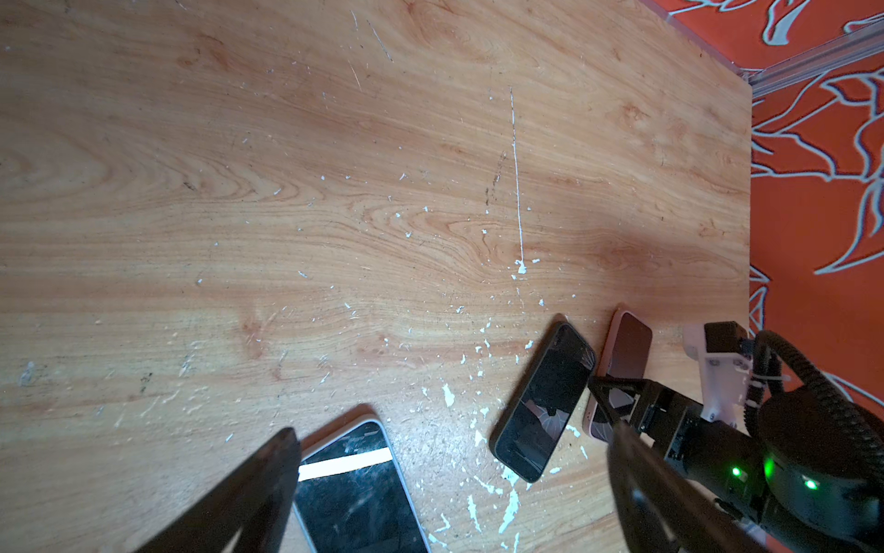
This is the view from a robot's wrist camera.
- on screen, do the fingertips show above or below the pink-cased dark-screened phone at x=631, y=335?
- Below
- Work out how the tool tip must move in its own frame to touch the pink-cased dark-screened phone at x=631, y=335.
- Right: 0.235 metres / down: 0.162 metres / forward: 0.251 metres
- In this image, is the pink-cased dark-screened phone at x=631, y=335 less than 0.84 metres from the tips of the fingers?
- Yes
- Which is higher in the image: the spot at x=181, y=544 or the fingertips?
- The fingertips
